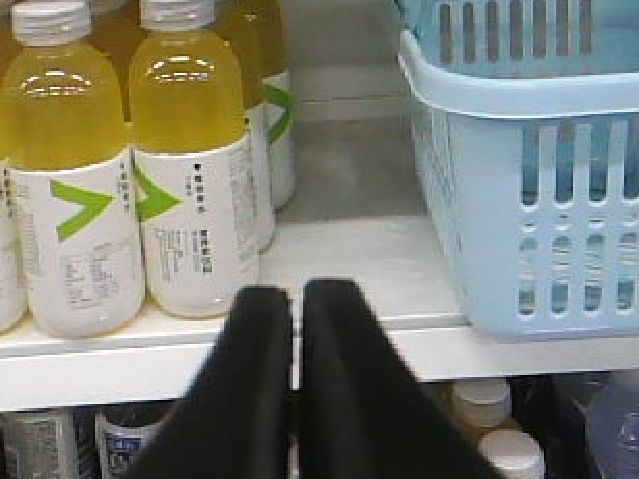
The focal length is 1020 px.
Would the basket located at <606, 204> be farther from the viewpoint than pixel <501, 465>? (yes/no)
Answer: No.
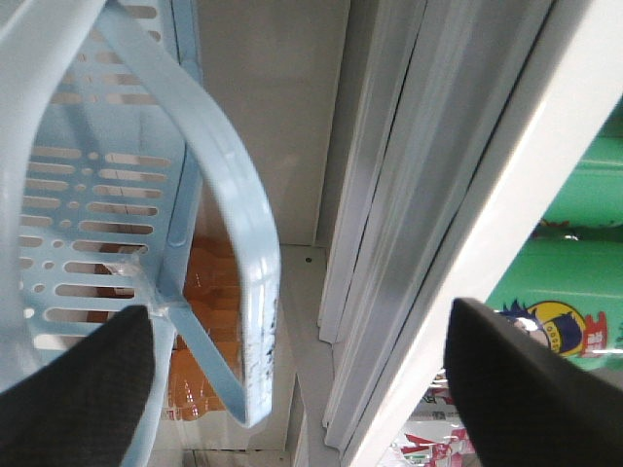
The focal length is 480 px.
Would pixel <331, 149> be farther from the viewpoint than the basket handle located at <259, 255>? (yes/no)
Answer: Yes.
